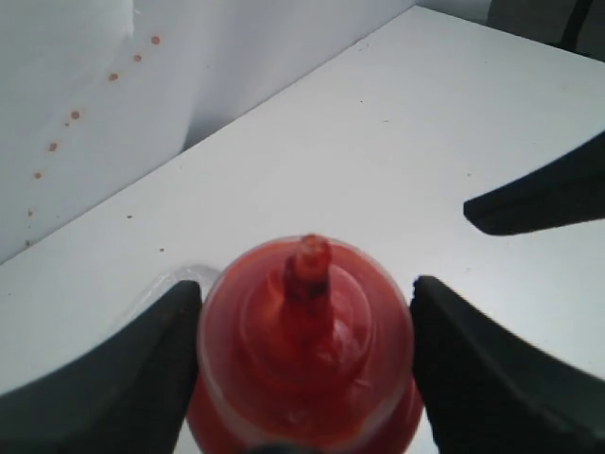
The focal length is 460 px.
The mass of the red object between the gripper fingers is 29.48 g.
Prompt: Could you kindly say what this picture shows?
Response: The picture shows a close-up view of a glossy red object between dark gripper fingers, over a white surface.

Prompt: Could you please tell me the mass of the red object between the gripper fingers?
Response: The mass of the red object is 29.48 g.

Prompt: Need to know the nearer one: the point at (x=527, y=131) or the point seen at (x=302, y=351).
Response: The point seen at (x=302, y=351).

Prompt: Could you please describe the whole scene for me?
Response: A shiny, rounded red object with a small raised knob is held between two dark gripper fingers above a plain white surface. Another dark, pointed shape reaches in from the right side. At the upper left, there is a pale grey area with a line of small reddish-brown dots.

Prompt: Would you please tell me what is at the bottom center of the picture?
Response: It is a shiny, rounded red object with a small knob on it.

